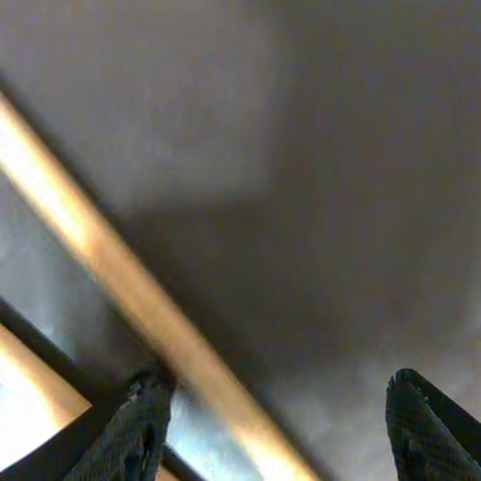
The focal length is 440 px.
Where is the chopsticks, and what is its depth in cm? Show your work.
Position in the image: (67, 213)
Edge pixels: (73, 255), (110, 225)
Span in pixels = √((110 − 73)² + (255 − 225)²) = 48 px
True span ≈ 1.0 cm
Distance = focal length × true span ÷ span in pixels = 440 × 1.0 ÷ 48 = 9.2 cm
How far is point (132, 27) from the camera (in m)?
0.09
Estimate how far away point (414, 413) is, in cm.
7.6
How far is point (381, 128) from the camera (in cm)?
10.3
